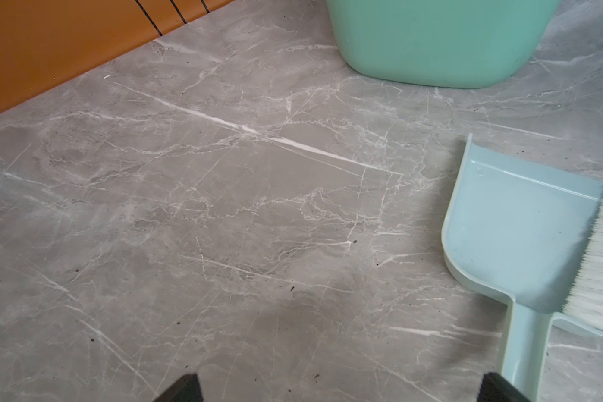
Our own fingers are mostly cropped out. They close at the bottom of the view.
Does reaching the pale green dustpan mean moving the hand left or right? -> Right
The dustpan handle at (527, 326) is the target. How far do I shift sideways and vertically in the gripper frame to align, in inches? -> Right: 4.6 inches and down: 1.7 inches
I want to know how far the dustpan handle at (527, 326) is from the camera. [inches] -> About 7.0 inches
